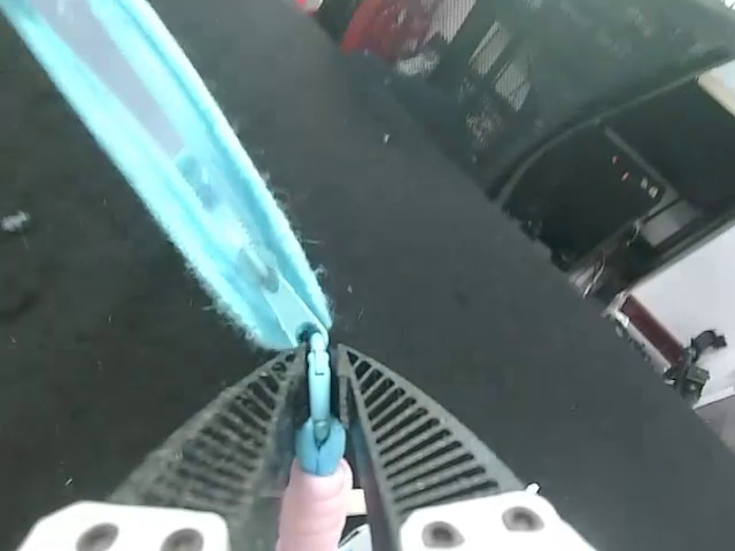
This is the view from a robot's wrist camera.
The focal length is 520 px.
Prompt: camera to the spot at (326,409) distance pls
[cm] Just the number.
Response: 11.9

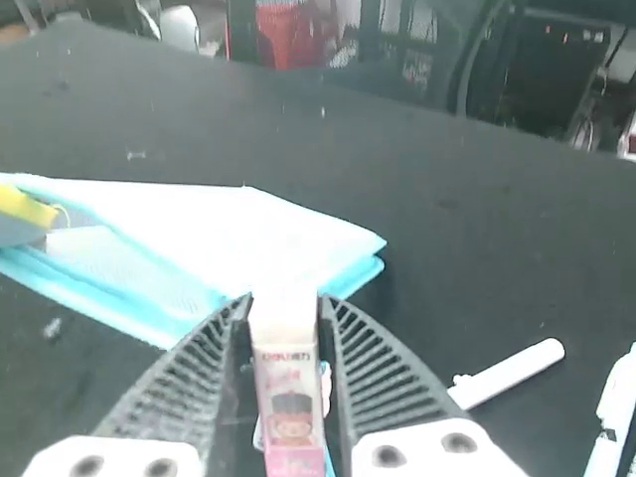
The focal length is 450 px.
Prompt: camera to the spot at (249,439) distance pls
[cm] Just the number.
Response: 23.3

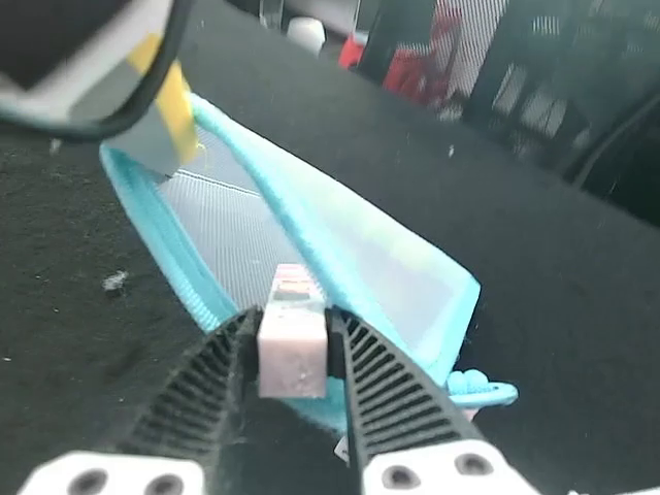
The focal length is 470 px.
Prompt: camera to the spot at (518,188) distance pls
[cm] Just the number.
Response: 36.6

